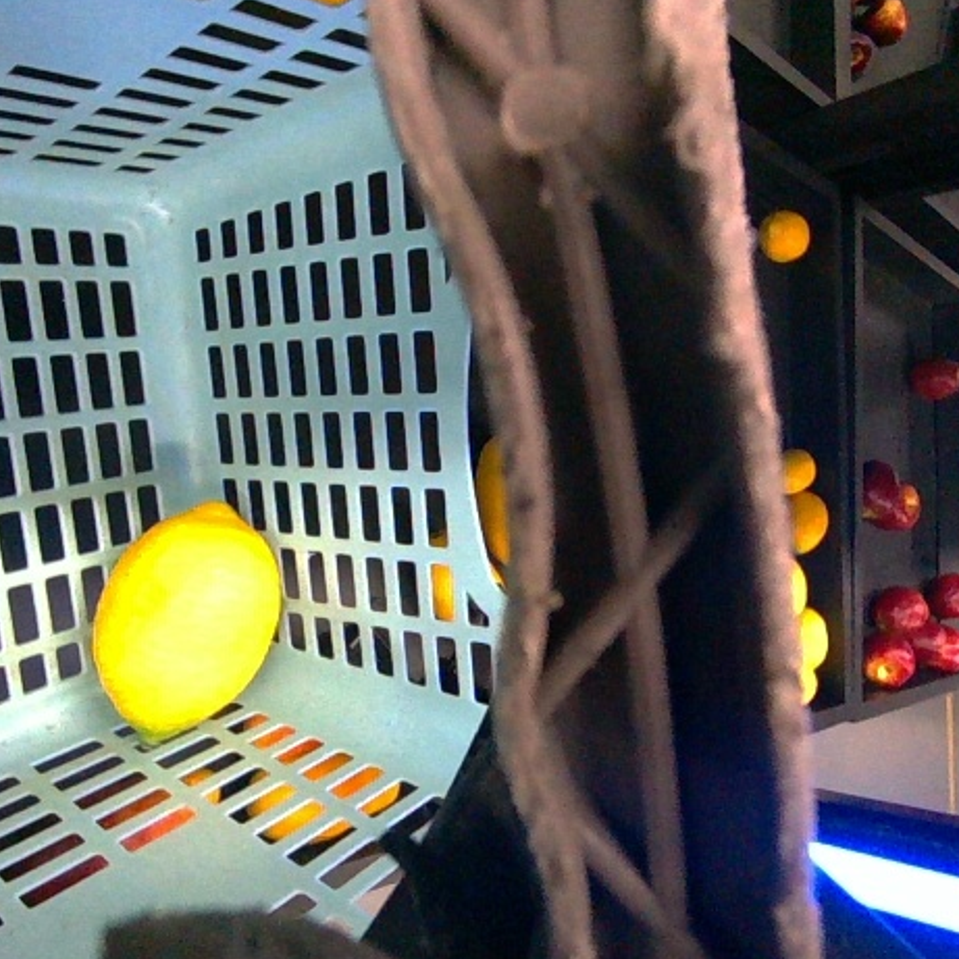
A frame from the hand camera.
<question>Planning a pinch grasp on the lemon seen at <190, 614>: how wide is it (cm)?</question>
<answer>Probably around 7.7 cm.</answer>
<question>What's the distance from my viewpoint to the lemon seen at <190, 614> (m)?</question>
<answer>It's 0.295 m away.</answer>
